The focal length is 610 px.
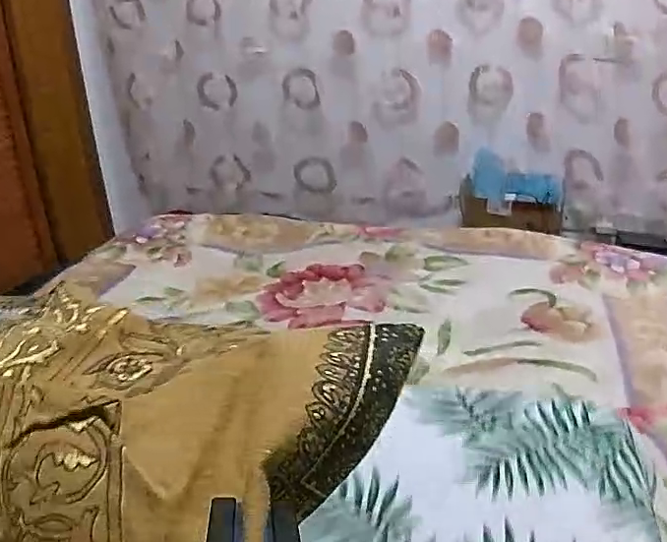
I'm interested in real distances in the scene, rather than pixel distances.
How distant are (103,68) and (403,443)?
204.4 cm

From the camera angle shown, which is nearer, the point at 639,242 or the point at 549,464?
the point at 549,464

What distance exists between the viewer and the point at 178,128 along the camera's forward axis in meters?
2.220

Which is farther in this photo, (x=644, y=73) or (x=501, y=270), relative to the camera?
(x=644, y=73)

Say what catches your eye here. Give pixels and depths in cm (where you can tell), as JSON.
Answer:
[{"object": "bed", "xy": [531, 401], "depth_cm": 80.8}, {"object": "golden garment", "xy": [20, 441]}]

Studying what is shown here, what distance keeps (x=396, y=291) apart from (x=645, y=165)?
1.162 meters

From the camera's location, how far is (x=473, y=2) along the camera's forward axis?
1796mm

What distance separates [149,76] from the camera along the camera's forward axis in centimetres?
216.8

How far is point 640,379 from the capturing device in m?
0.847

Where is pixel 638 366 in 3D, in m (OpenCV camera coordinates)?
(0.487, 0.131, 0.881)

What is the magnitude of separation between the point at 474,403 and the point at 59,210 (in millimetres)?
1112

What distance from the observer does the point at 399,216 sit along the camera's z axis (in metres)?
2.119

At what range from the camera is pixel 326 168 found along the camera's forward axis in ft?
6.985

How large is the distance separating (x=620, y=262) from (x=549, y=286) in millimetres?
230

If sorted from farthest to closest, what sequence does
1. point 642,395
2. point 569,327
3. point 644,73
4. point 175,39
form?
point 175,39 → point 644,73 → point 569,327 → point 642,395

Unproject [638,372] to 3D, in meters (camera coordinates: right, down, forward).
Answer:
(0.478, 0.138, 0.865)

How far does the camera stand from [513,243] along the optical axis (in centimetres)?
133.3

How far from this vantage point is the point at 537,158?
1909 mm
